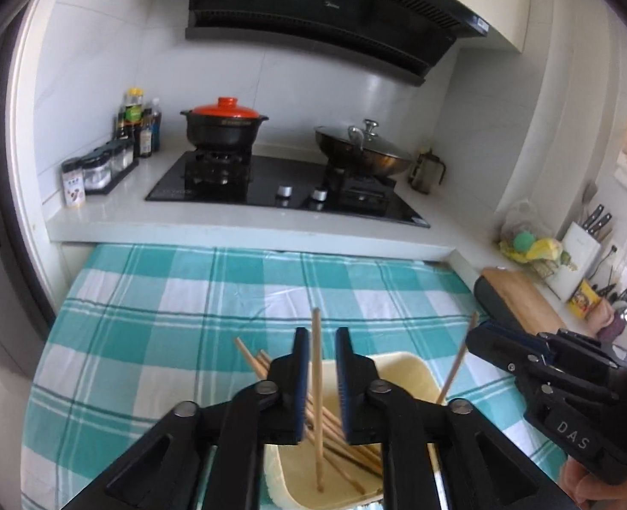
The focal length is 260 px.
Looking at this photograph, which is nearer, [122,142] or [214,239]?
[214,239]

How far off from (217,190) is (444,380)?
2.013ft

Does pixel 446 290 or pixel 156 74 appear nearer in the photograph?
pixel 446 290

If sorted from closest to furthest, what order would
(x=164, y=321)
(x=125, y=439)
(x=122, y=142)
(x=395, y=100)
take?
1. (x=125, y=439)
2. (x=164, y=321)
3. (x=122, y=142)
4. (x=395, y=100)

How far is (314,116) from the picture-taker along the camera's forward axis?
2.986ft

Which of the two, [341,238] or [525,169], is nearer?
[341,238]

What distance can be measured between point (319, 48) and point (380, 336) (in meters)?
0.877

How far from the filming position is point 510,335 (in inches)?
4.71

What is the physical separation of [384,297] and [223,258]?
12.52 inches

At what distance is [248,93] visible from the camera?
2.647 ft

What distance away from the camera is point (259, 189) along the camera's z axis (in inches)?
25.19

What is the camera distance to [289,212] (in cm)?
57.6

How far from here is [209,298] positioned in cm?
39.5

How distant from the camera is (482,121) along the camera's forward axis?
2.422 ft

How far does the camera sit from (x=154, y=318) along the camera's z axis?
13.16 inches

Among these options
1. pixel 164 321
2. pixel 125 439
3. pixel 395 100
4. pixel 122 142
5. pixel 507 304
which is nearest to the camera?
pixel 125 439

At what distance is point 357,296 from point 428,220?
0.425 metres

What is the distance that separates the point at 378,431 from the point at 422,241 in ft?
2.045

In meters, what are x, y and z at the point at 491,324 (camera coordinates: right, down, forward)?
(0.115, 0.044, 0.138)

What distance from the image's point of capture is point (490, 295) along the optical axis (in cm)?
50.1

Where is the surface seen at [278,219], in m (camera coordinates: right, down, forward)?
(-0.072, -0.073, 0.537)

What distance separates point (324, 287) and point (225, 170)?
16.02 inches

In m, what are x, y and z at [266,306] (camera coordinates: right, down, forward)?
(-0.076, 0.082, 0.411)
